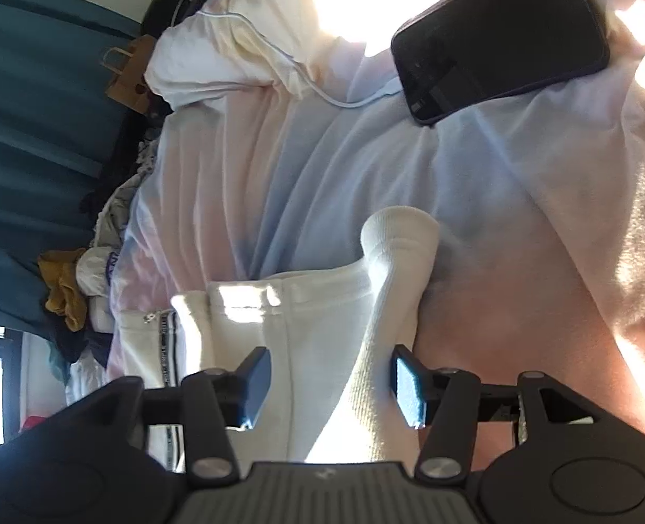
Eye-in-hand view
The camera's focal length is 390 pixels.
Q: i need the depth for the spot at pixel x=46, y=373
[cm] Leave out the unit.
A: 127.2
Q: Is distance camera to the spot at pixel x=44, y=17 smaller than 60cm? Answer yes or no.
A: no
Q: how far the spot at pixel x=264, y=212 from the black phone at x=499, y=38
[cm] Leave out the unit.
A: 22.9
